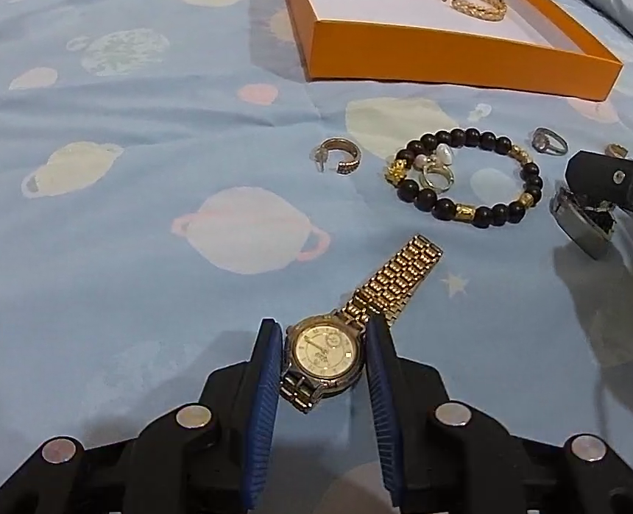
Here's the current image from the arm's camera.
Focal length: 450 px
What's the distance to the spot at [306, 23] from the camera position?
20.8 centimetres.
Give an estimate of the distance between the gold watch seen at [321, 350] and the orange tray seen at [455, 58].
17.2 centimetres.
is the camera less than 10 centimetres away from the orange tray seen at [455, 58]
No.
